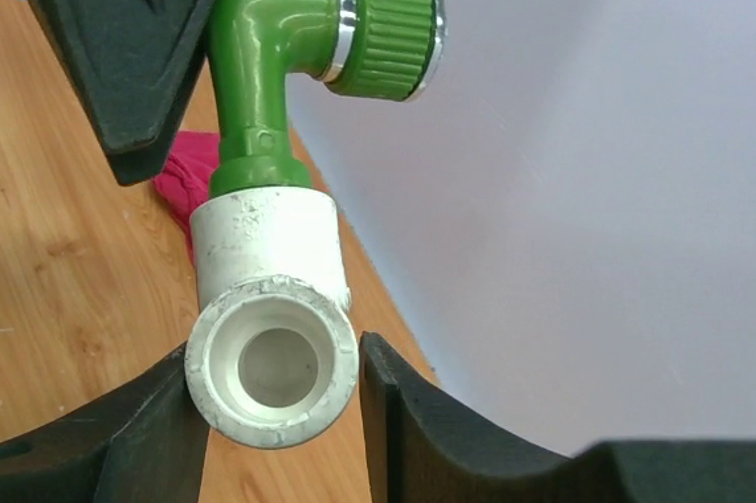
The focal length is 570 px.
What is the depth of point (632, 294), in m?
0.611
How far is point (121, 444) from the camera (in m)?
0.080
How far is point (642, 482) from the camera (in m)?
0.033
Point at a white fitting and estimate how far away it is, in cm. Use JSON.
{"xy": [273, 359], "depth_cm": 12.6}
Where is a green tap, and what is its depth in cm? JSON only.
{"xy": [347, 28], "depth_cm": 16.0}
